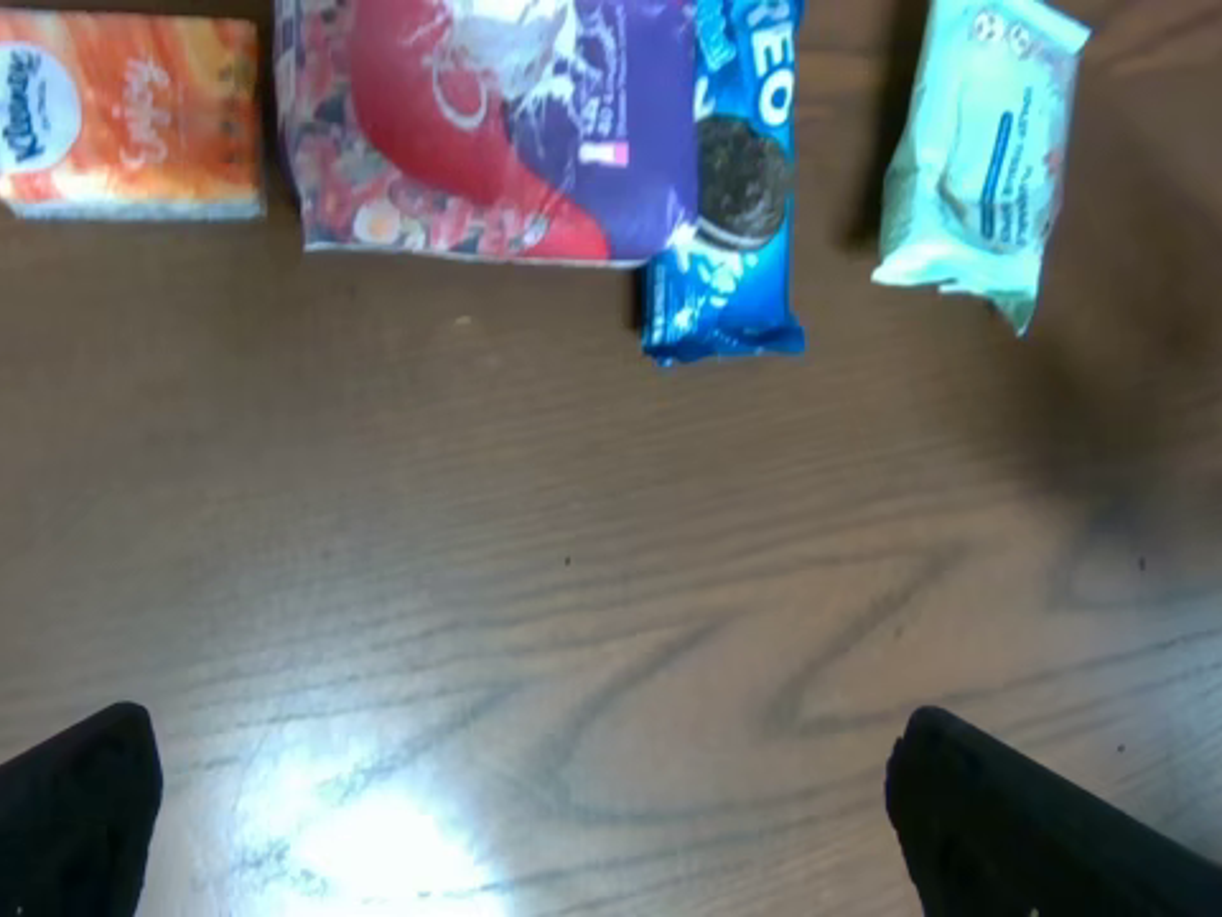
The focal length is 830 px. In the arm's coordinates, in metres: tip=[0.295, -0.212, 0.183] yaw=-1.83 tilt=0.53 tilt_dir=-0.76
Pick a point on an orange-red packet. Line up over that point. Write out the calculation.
Orange-red packet: at (120, 105)
Where the gripper would land: (362, 560)
Gap right in the picture ≈ -0.072 m
Gap up in the picture ≈ 0.133 m
Picture right, in the arm's axes = (cos(yaw), sin(yaw)) = (cos(-1.83), sin(-1.83)) = (-0.256, -0.967)
Picture up, in the arm's axes = (-sin(yaw), cos(yaw)) = (0.967, -0.256)
Move = gap right · picture right + gap up · picture up = -0.072 · (-0.256, -0.967) + 0.133 · (0.967, -0.256) = (0.147, 0.036) m
New position = tip + move = (0.295, -0.212) + (0.147, 0.036) = (0.442, -0.176) m
Distance to move = √(0.147² + 0.036²) = 0.151 m
Lined up before the move (within 0.02 m)? 0.151 ≥ 0.02, so no
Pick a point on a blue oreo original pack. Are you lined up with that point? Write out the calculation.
Blue oreo original pack: at (714, 281)
Where the gripper would land: (362, 560)
Gap right in the picture ≈ 0.114 m
Gap up in the picture ≈ 0.096 m
Picture right, in the arm's axes = (cos(yaw), sin(yaw)) = (cos(-1.83), sin(-1.83)) = (-0.256, -0.967)
Picture up, in the arm's axes = (-sin(yaw), cos(yaw)) = (0.967, -0.256)
Move = gap right · picture right + gap up · picture up = 0.114 · (-0.256, -0.967) + 0.096 · (0.967, -0.256) = (0.064, -0.135) m
New position = tip + move = (0.295, -0.212) + (0.064, -0.135) = (0.359, -0.347) m
Distance to move = √(0.064² + (-0.135)²) = 0.149 m
Lined up (within 0.02 m)? 0.149 ≥ 0.02, so no
